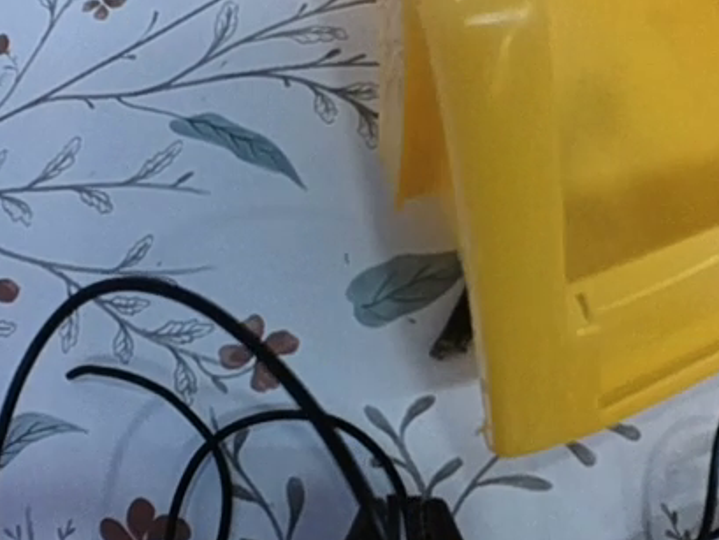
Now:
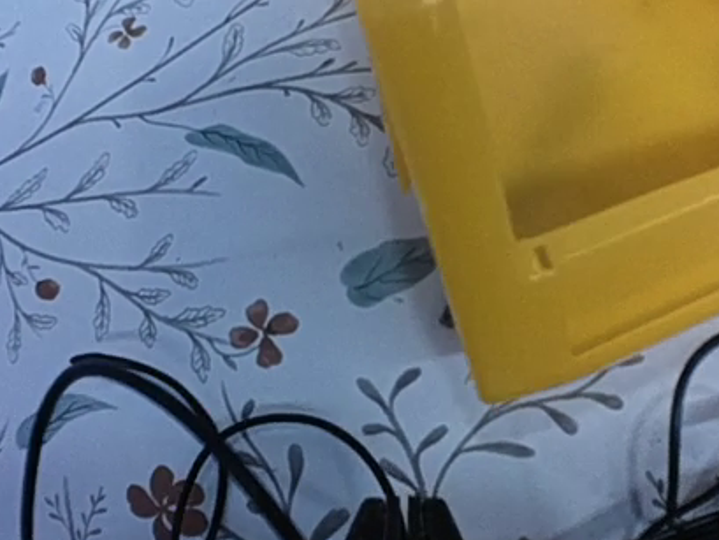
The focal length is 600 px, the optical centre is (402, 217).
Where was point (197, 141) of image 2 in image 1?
[183, 130]
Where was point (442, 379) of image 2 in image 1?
[457, 412]
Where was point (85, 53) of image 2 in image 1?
[55, 22]
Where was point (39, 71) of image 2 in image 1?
[2, 39]
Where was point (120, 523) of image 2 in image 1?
out of view
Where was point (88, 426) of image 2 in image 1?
[54, 450]
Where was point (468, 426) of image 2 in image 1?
[485, 459]
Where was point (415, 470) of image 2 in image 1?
hidden
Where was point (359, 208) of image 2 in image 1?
[367, 217]
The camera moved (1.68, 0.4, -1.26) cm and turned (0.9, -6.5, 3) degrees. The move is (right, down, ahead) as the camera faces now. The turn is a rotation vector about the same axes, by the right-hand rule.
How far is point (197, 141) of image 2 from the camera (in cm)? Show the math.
In image 1: (183, 130)
Lens distortion: too large to triangulate
Depth ~ 14.8 cm
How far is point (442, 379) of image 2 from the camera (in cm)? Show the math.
In image 1: (457, 412)
Lens distortion: too large to triangulate
Depth ~ 12.3 cm
